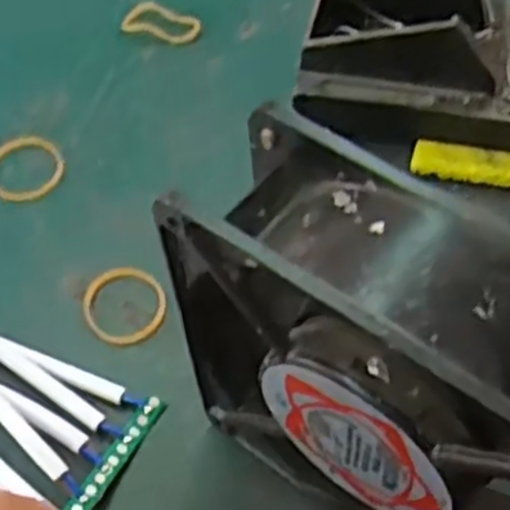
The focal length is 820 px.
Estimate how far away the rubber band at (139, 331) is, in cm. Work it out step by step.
Opposite edges: (81, 307), (167, 307)
True span ≈ 3.2 cm
Apparent span = 167 − 81 = 86 px
Depth = focal length × true span / apparent span = 820 × 3.2 / 86 = 30.5 cm
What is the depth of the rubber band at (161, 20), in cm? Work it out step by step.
Opposite edges: (125, 14), (201, 32)
True span ≈ 3.6 cm
Apparent span = √((201 − 125)² + (32 − 14)²) = 78 px
Depth = focal length × true span / apparent span = 820 × 3.6 / 78 = 37.8 cm
